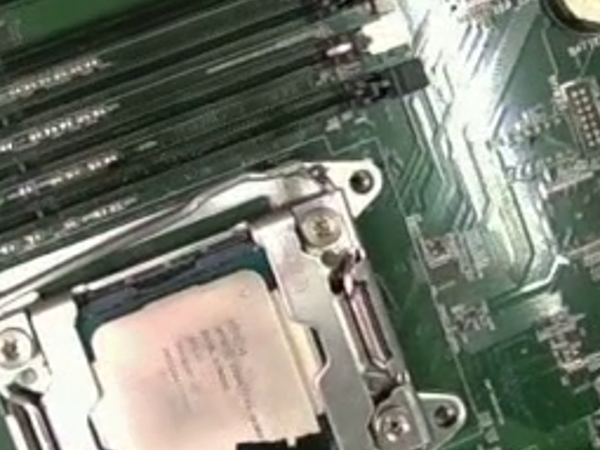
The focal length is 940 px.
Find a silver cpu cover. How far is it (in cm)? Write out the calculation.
Pixel: (220, 321)
Endpoints: (15, 439), (383, 309)
Apparent size = √((383 − 15)² + (439 − 309)²) = 390 px
True size ≈ 8.2 cm
Depth = focal length × true size ÷ apparent size = 940 × 8.2 ÷ 390 = 19.8 cm
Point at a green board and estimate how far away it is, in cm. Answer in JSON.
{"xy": [558, 149], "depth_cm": 21.3}
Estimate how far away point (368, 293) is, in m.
0.202
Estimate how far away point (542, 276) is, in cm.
21.3
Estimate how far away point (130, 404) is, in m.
0.194
